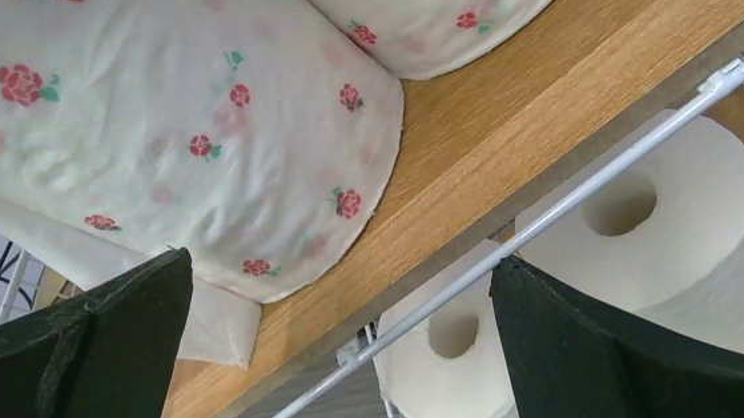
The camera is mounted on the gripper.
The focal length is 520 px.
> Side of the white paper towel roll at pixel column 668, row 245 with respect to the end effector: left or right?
Right.
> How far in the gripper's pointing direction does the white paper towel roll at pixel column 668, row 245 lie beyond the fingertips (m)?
0.051 m.
